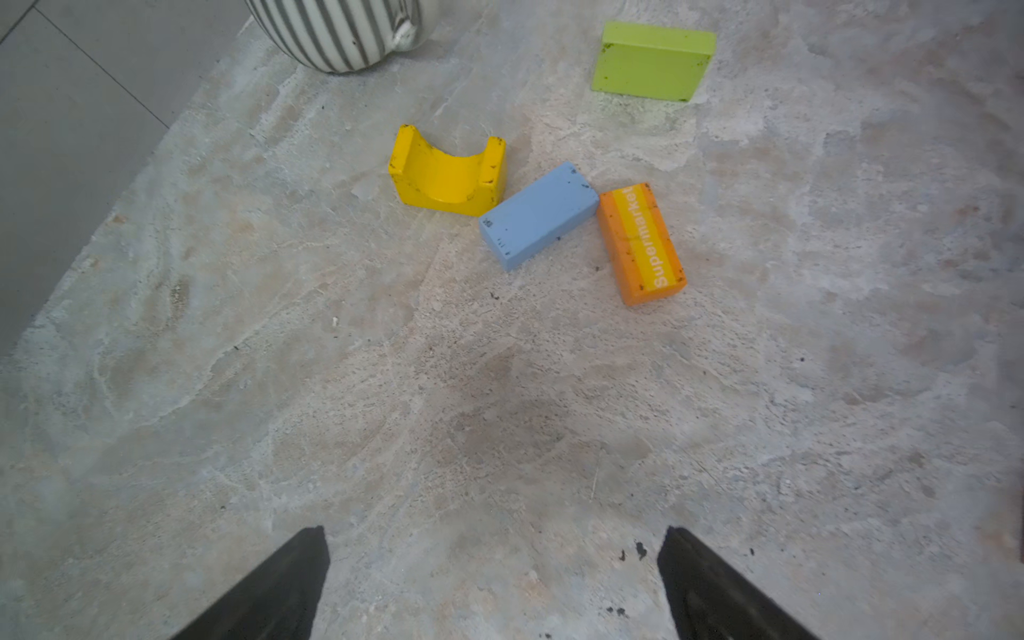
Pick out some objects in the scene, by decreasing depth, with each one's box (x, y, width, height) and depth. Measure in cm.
- green block: [592, 21, 124, 80], 20.4 cm
- yellow curved block: [389, 125, 117, 92], 19.9 cm
- blue block: [479, 162, 120, 109], 19.1 cm
- orange block: [597, 183, 90, 123], 18.2 cm

